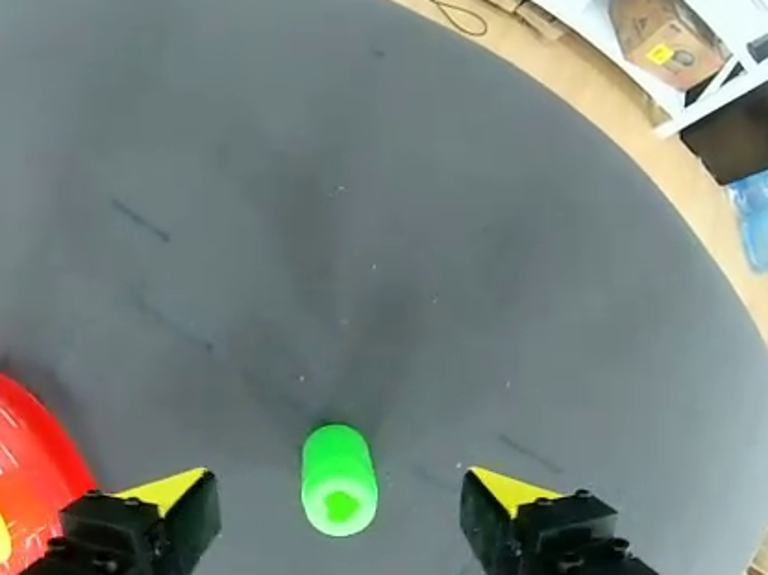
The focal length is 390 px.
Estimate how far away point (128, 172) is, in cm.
15.5
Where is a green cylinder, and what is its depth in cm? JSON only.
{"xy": [337, 496], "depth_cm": 11.2}
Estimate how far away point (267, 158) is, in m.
0.159
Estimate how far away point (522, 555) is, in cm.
7.4
